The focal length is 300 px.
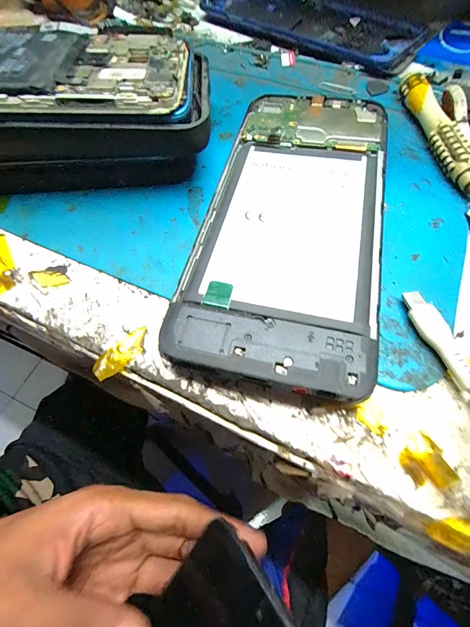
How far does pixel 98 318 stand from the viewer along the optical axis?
12.0cm

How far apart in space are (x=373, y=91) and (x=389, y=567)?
3.106 ft

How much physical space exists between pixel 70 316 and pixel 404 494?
133 millimetres

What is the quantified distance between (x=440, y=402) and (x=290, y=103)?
0.16 metres

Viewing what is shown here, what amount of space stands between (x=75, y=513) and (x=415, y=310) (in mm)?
172

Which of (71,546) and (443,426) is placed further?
(71,546)

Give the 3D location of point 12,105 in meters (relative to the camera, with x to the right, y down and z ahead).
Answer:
(-0.085, -0.079, 0.113)

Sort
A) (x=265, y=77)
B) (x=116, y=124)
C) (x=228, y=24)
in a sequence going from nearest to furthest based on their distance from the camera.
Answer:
(x=116, y=124), (x=265, y=77), (x=228, y=24)

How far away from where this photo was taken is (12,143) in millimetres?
126

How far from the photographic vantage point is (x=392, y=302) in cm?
12.0

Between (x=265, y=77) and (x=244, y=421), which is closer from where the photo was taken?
(x=244, y=421)

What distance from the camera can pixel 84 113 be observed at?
117 millimetres

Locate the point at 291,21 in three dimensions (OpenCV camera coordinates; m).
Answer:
(0.042, -0.217, 0.221)

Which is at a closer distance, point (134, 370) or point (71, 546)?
point (134, 370)

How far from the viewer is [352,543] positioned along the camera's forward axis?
0.39 meters

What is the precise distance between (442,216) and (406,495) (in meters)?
0.12

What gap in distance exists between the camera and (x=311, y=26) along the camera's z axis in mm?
220

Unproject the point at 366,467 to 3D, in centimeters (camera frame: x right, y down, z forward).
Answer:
(4.2, 4.9, 9.4)

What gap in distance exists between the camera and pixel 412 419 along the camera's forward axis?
3.99 inches

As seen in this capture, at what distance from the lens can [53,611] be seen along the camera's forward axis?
0.11 m

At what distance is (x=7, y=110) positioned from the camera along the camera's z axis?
0.12 meters

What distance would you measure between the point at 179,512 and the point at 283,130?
19.7 centimetres

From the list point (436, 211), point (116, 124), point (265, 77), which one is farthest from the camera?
point (265, 77)
